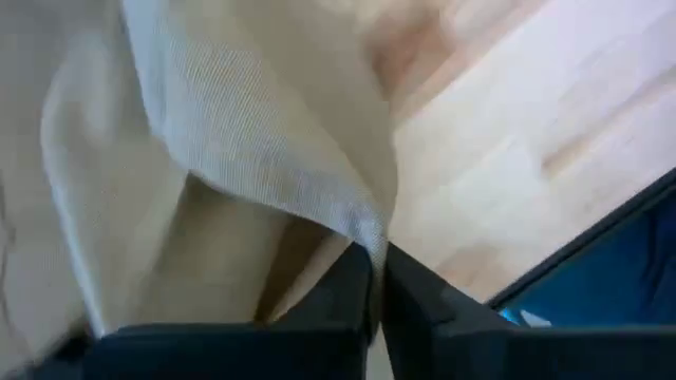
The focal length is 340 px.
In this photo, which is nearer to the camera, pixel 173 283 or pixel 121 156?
pixel 121 156

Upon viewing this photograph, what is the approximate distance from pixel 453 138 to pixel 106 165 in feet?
0.53

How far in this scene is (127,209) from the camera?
15.3cm

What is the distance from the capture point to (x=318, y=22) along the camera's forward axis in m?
0.13

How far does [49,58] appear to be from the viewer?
12.3 cm

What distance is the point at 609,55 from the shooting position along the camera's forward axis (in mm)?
171

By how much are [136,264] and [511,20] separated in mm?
207

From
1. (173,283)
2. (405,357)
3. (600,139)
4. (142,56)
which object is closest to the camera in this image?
(405,357)

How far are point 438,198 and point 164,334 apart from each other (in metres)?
0.17

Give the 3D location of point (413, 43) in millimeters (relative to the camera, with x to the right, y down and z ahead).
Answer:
(31, -64, 147)

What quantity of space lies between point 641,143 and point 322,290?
0.24 m

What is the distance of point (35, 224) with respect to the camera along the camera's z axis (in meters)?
0.15

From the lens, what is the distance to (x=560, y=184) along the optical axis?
0.21 m

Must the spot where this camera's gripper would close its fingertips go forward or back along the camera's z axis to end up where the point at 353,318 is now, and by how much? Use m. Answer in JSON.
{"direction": "back", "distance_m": 0.050}

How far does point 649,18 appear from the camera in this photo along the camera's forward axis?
0.17 m

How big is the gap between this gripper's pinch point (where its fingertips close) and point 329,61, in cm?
8.1

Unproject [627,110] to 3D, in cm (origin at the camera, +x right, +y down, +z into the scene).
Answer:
(16.2, -4.7, 19.1)

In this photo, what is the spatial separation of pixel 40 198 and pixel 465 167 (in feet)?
0.66

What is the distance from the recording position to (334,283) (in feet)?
0.24

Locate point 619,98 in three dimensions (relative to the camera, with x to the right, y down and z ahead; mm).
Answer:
(153, -52, 186)

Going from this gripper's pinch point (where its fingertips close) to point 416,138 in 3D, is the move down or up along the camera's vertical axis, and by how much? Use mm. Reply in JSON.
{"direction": "up", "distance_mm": 46}

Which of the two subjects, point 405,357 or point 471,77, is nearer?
point 405,357

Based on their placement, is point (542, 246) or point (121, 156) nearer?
point (121, 156)

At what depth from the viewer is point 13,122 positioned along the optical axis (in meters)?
0.13

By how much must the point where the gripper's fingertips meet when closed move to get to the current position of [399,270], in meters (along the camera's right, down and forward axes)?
(0.004, -0.001, -0.029)

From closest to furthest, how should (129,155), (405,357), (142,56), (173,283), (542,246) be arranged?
(405,357) → (142,56) → (129,155) → (173,283) → (542,246)

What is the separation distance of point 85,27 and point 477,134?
0.569 feet
